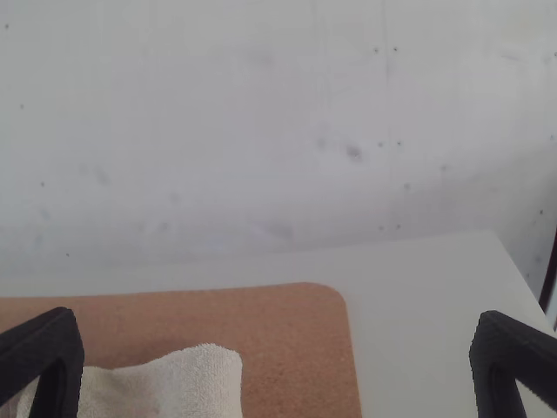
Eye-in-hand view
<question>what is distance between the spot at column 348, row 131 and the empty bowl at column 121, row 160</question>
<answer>not in this picture</answer>
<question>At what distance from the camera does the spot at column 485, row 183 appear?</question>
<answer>24.4 inches</answer>
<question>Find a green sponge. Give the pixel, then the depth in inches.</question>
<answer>not visible</answer>
